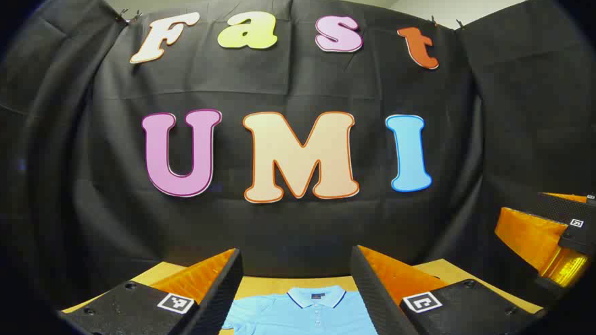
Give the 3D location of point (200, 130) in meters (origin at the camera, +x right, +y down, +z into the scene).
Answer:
(-0.293, -0.123, 0.595)

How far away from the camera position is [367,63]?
26.52 inches

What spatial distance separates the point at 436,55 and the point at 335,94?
1.811ft

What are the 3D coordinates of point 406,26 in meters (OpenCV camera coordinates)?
(0.508, -0.734, 0.701)

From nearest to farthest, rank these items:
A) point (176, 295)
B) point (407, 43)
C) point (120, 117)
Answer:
point (176, 295)
point (120, 117)
point (407, 43)

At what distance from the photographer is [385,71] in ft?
2.192

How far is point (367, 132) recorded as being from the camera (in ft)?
2.115

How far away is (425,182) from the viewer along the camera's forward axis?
2.078 feet

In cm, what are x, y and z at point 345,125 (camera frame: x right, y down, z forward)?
(14.6, -14.4, 64.1)

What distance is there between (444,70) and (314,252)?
36.98 inches

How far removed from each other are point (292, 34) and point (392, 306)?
0.903 metres

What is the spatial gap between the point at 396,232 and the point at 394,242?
0.042 metres

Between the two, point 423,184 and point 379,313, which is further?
point 423,184

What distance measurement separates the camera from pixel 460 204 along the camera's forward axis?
644 mm

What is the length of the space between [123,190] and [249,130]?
1.788 ft

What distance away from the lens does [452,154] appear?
63.9cm

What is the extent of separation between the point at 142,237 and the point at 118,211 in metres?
0.151

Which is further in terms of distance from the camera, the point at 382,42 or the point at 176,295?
the point at 382,42

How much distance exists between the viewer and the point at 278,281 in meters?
0.597

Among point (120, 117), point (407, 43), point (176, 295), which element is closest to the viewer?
point (176, 295)

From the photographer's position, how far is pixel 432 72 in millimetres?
662

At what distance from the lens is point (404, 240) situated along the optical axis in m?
0.632

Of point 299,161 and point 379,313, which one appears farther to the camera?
point 299,161
